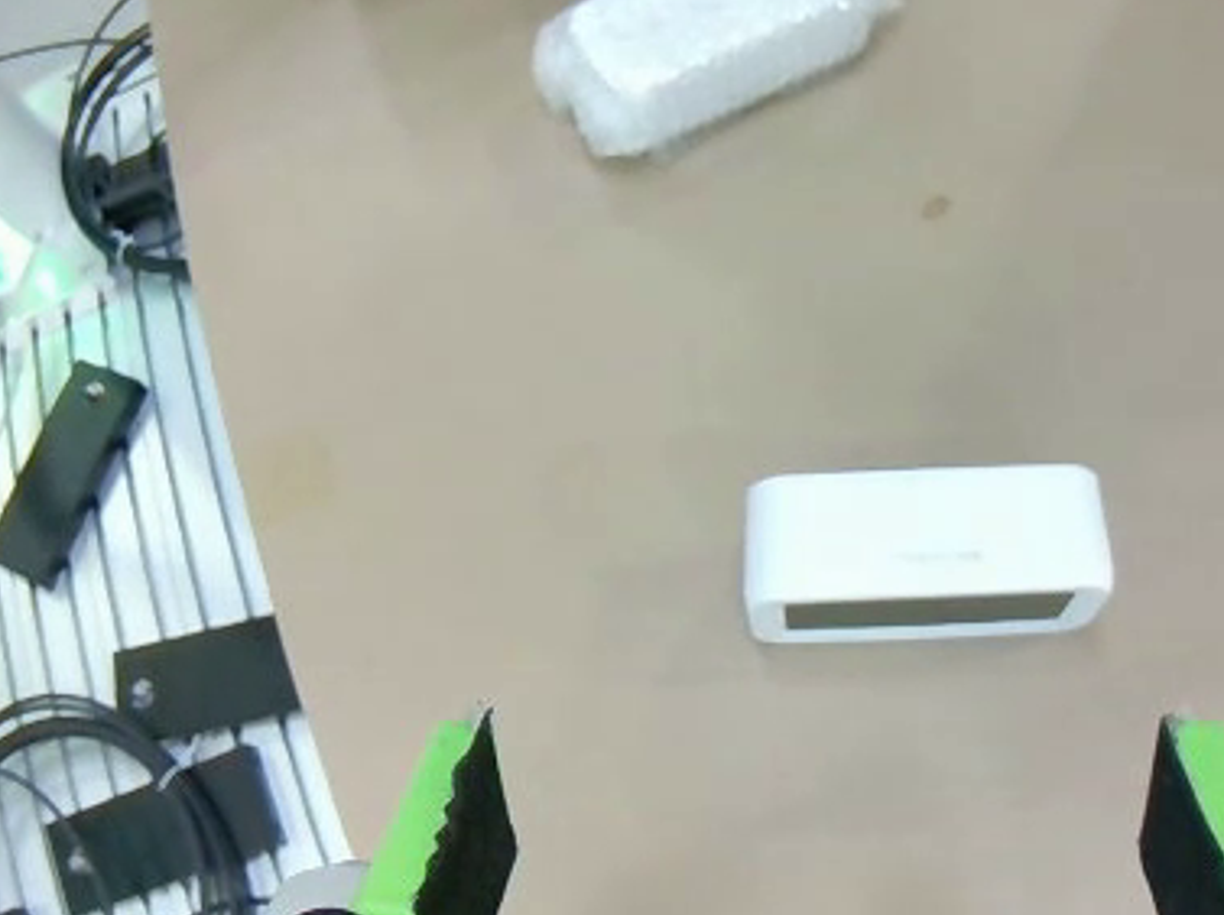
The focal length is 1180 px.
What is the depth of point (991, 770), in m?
0.449
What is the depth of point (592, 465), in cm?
51.3
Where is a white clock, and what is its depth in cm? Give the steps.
Pixel: (926, 553)
Opposite edges: (744, 561), (1107, 548)
Apparent size = √((1107 - 744)² + (561 - 548)²) = 363 px
Actual size ≈ 13.2 cm
Distance = focal length · actual size / apparent size = 1180 · 13.2 / 363 = 42.9 cm
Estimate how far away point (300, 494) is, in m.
0.513
